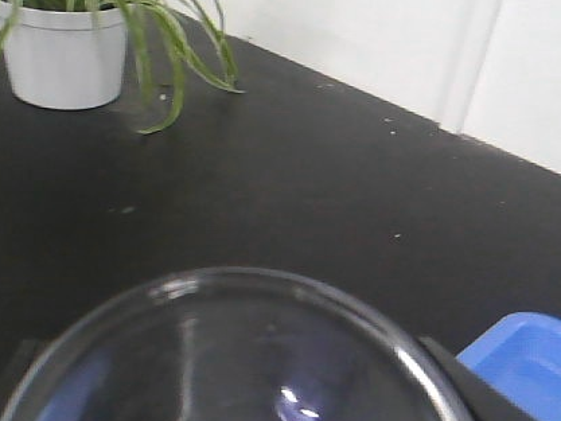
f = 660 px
Does the spot at 268,49 lie farther from the camera than the black worktop at pixel 201,195? Return a boolean.

True

I'm trying to tell which is farther from the camera, the spot at 102,346 or the spot at 306,66.

spot at 306,66

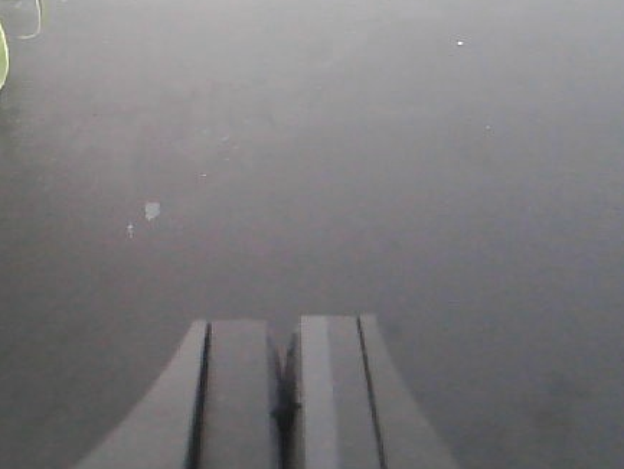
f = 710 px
Does the black tabletop at pixel 414,130 lie farther from the camera than the spot at 587,25? Return a boolean.

False

I'm trying to tell which is farther from the camera, the spot at 526,162 or the spot at 471,299.

spot at 526,162

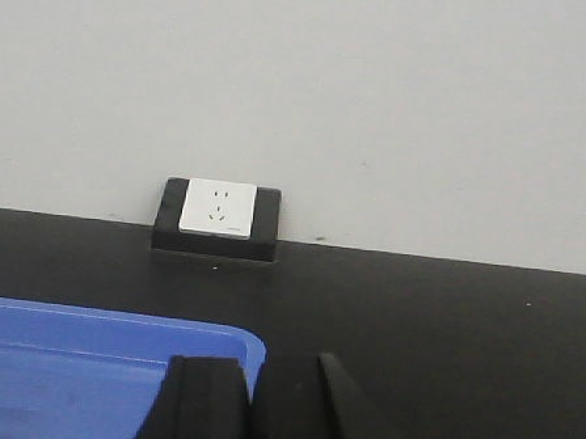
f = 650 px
Does the spot at 67,169 lie farther from the camera than the bright blue plastic tray at pixel 92,332? Return a boolean.

True

I'm trying to tell which is farther from the camera, the spot at 32,287 or the spot at 164,412.

spot at 32,287

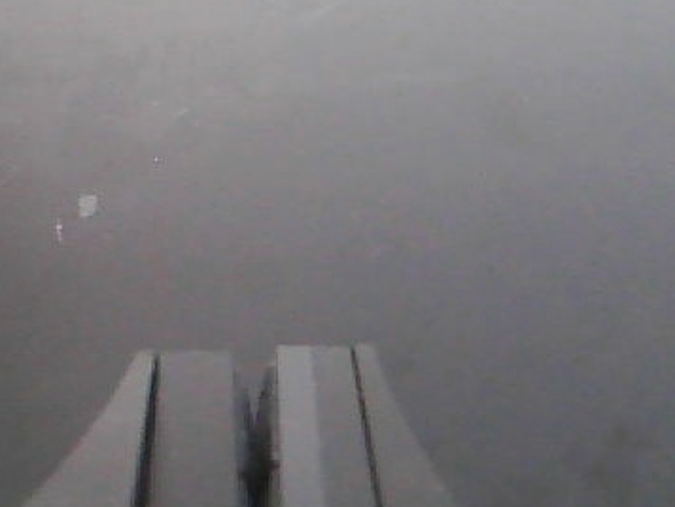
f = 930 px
Does the bare black worktop at pixel 333,106 lie farther from the camera than the spot at 583,364? Return a boolean.

True

I'm trying to tell which is farther from the camera, the spot at 619,188 or the spot at 284,25.

spot at 284,25

